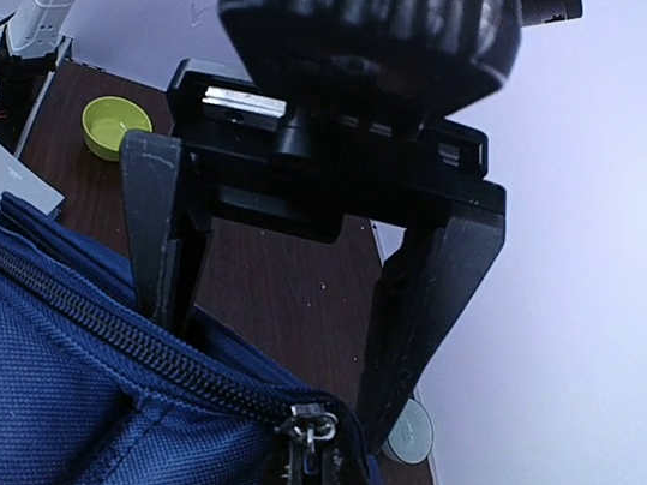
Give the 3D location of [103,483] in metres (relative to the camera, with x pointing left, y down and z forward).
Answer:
(0.042, 0.047, 0.062)

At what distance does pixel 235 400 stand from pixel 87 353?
33 mm

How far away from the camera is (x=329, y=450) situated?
0.258 ft

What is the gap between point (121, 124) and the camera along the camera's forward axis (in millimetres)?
578

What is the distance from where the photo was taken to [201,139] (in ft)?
0.384

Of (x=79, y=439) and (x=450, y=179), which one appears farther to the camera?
(x=450, y=179)

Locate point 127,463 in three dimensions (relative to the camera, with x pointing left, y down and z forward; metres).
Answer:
(0.038, 0.045, 0.066)

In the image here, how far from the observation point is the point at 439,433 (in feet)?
2.252

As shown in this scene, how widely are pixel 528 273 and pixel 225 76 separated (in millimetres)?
656

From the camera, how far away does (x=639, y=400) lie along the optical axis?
44.2cm

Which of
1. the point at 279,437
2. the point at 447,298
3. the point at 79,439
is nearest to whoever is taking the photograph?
the point at 79,439

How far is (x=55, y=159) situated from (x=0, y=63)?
6.58 inches

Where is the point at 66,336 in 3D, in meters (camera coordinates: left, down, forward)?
(0.055, 0.021, 0.074)

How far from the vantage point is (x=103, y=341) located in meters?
0.076

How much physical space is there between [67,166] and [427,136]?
0.565m

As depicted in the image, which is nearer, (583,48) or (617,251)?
(617,251)

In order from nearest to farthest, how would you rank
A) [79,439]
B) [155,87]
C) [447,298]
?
[79,439]
[447,298]
[155,87]

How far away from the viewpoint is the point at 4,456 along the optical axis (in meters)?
0.048

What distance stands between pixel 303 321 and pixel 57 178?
1.440 ft

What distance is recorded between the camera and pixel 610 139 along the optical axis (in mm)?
553

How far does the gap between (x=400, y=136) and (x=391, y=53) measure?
0.185ft

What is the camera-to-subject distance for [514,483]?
21.69 inches

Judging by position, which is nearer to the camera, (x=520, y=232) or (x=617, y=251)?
(x=617, y=251)
